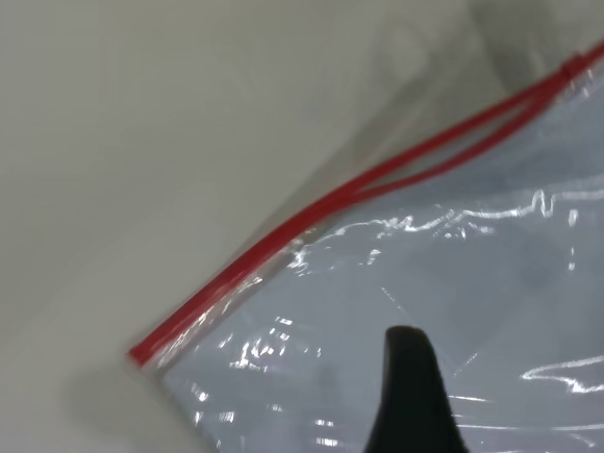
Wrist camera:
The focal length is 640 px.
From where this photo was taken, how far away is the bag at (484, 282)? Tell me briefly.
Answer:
The bag at (484, 282) sits about 13.9 in away.
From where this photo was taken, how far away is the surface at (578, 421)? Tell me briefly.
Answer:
The surface at (578, 421) sits about 13.5 in away.
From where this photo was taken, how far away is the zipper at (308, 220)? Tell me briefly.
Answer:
The zipper at (308, 220) sits about 13.8 in away.
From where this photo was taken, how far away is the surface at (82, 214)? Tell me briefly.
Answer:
The surface at (82, 214) sits about 13.2 in away.
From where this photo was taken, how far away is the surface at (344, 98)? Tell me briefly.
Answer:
The surface at (344, 98) sits about 15.0 in away.
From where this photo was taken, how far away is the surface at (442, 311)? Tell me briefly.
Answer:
The surface at (442, 311) sits about 13.6 in away.
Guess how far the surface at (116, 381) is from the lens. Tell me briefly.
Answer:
Around 12.4 in.
